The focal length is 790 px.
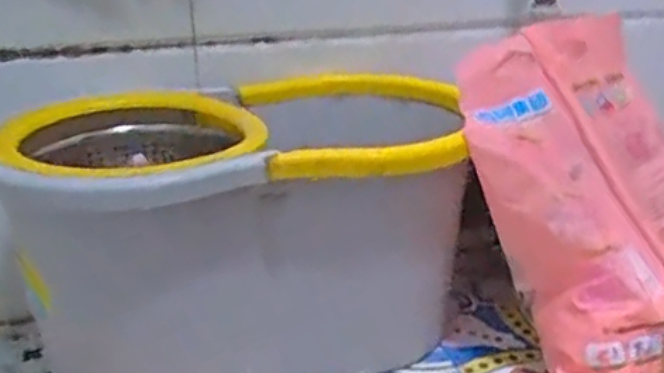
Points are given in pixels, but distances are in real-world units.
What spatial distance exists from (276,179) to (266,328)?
15.6cm

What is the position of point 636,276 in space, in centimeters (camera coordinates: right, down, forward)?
(25.0, 7.4, 63.6)

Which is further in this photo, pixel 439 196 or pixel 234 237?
pixel 439 196

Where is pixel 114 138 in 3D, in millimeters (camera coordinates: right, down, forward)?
(-203, -44, 749)

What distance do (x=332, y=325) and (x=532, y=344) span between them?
20.2 centimetres

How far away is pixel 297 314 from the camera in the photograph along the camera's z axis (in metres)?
0.690

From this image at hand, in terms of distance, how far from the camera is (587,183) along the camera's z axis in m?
0.677

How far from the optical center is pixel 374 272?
69.9 centimetres

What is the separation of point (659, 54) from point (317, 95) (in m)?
0.422

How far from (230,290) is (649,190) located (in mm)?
380

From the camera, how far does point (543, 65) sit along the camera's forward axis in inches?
27.68

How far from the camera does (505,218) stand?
637 mm

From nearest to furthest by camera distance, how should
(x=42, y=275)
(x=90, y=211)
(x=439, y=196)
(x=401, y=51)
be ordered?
(x=90, y=211) < (x=42, y=275) < (x=439, y=196) < (x=401, y=51)

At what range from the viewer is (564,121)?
27.47 inches

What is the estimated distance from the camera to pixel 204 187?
573mm

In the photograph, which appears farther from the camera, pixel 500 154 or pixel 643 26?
pixel 643 26

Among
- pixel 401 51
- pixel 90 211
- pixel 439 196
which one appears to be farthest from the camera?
pixel 401 51

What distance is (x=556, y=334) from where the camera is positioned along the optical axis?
24.66 inches

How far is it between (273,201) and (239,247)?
0.048 meters

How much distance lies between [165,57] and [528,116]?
1.127ft

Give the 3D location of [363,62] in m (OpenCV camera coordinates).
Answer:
(0.035, -0.136, 0.873)

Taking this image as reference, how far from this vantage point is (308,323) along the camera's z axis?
69.8cm

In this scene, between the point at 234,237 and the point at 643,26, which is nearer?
the point at 234,237
